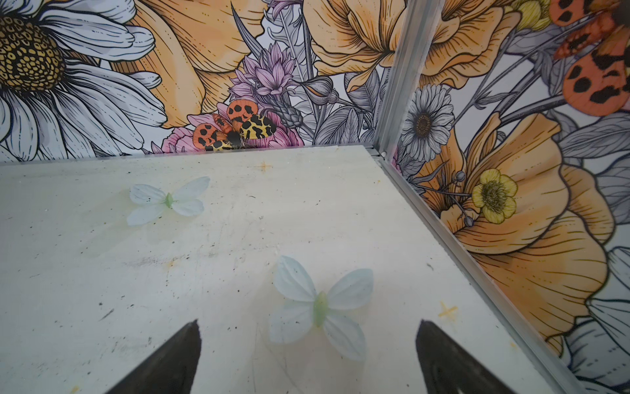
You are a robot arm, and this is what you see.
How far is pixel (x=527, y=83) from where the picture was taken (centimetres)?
roughly 24.1 cm
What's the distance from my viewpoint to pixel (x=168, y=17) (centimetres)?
roughly 30.0 cm
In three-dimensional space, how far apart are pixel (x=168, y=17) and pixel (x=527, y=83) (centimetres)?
roughly 44.8 cm
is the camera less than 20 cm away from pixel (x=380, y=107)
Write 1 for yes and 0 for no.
0
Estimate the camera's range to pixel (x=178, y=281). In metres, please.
roughly 0.218 m
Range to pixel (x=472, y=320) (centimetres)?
roughly 20.9 cm
